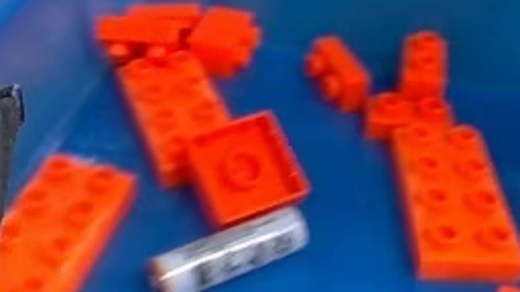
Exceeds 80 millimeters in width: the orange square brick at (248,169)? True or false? false
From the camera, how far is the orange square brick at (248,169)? 253 millimeters
